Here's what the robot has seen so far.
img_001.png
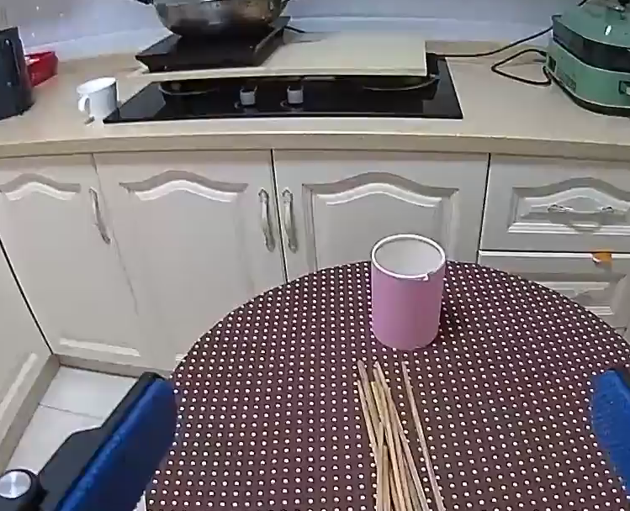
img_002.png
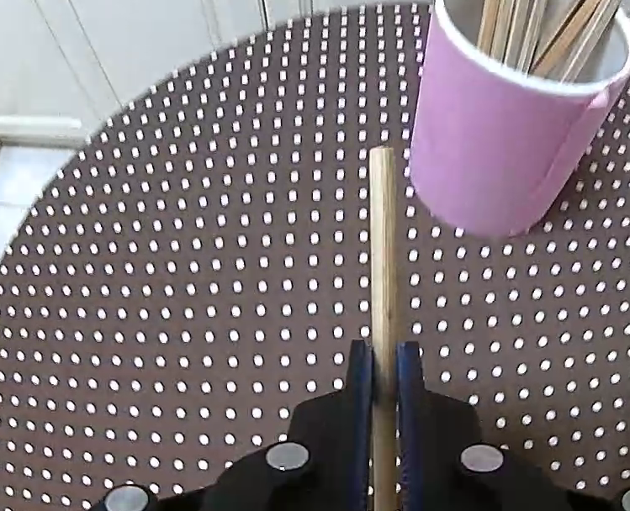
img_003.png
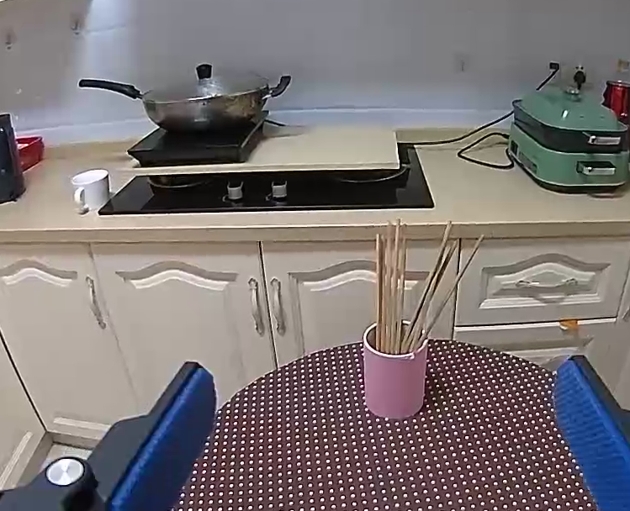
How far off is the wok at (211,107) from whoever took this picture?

44.5 inches

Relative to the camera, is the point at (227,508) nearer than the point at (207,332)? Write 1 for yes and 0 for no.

1

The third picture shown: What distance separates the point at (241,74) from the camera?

57.3 inches

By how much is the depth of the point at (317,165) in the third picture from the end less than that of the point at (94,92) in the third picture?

22.0 inches

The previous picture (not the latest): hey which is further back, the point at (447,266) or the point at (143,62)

the point at (143,62)

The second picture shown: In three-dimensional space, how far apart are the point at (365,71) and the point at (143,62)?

25.2 inches

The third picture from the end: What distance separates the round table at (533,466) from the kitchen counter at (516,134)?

24.6 inches

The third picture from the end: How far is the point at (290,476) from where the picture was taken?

18.4 inches

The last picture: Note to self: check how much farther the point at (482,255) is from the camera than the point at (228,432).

14.4 inches

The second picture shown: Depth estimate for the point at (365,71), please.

11.5 inches

